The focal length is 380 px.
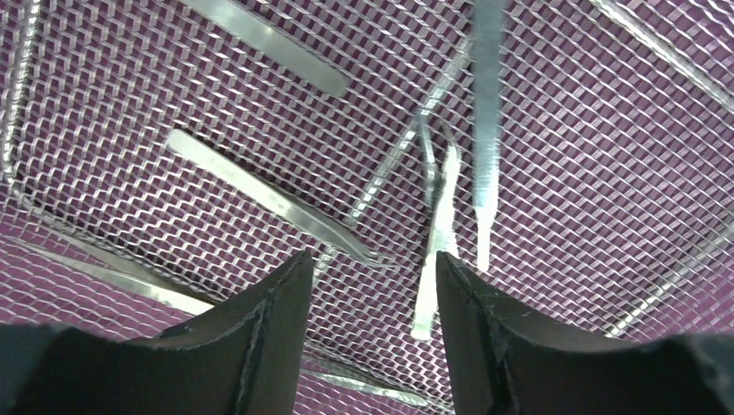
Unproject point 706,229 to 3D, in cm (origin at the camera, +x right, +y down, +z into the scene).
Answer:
(15.8, 1.0, 17.5)

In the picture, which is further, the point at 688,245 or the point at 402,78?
the point at 688,245

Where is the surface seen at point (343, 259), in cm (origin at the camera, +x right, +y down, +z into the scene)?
(-1.5, 2.6, 18.6)

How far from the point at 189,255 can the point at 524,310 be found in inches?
6.53

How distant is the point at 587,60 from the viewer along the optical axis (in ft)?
0.477

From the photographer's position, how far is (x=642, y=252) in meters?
0.179

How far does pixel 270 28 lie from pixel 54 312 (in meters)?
0.195

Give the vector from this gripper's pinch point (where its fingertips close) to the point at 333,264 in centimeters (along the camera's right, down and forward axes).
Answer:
(-2.0, 0.9, 3.9)

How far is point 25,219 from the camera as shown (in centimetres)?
18.2

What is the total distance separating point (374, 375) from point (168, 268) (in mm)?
128

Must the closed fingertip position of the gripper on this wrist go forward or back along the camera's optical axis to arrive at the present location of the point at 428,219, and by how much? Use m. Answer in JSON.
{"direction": "forward", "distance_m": 0.025}

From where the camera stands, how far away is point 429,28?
14.2 cm

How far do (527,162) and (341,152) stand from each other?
0.267 ft

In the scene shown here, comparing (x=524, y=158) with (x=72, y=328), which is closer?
(x=72, y=328)

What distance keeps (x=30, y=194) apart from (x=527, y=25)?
0.234 meters

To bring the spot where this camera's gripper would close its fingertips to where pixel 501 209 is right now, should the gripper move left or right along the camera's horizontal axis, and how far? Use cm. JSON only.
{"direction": "right", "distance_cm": 5.9}

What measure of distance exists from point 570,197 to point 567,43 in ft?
0.216

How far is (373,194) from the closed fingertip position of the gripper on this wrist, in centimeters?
3.4

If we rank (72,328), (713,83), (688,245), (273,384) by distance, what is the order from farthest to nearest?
(688,245) → (713,83) → (273,384) → (72,328)

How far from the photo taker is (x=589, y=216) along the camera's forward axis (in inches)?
6.79

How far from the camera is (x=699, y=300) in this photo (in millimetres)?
190

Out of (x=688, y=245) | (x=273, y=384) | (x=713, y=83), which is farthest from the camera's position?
(x=688, y=245)

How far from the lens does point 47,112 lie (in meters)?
0.161

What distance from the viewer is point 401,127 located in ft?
0.521

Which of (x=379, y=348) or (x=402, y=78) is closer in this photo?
(x=402, y=78)

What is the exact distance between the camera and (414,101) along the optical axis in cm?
15.4

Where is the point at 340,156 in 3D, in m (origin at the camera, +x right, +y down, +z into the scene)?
(-0.014, -0.023, 0.164)
